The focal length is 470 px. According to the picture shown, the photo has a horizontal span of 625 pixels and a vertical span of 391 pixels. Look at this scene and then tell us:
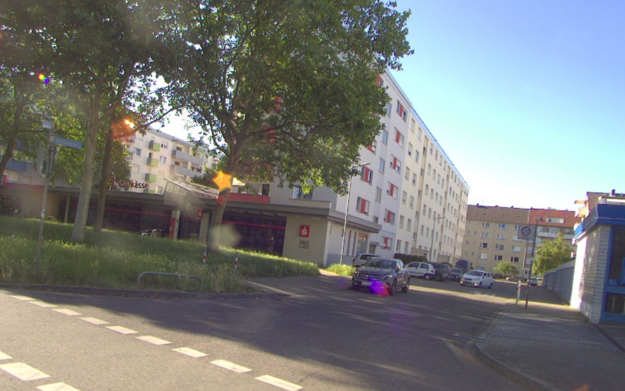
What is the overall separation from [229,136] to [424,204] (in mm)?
46533

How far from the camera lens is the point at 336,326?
378 inches

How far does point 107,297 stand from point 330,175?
58.2 feet

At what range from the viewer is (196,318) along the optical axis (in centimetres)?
845

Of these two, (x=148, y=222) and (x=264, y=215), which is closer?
(x=264, y=215)

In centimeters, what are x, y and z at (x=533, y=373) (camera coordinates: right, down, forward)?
(328, 256, 707)

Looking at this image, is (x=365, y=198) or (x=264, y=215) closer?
(x=264, y=215)

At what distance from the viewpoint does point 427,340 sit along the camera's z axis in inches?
389

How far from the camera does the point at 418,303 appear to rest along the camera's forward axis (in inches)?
707

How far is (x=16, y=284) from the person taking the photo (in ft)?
29.8

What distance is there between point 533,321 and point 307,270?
10.3 m

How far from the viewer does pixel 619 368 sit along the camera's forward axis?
335 inches

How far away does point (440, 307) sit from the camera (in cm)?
1781

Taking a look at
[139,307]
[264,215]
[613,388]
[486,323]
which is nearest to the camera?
[613,388]

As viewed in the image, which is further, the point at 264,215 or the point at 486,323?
the point at 264,215

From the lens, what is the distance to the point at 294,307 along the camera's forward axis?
1210 cm

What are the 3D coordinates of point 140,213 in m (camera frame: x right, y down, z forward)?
(-16.09, 1.64, 43.10)

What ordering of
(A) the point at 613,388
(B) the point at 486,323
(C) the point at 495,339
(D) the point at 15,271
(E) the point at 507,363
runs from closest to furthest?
(A) the point at 613,388 → (E) the point at 507,363 → (D) the point at 15,271 → (C) the point at 495,339 → (B) the point at 486,323

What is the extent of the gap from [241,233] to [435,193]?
4213 cm

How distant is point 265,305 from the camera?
1184cm

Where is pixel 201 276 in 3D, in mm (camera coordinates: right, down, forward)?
(-3047, 2112, 12587)

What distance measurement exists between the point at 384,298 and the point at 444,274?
2835 cm

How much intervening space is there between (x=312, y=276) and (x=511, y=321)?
9.91m
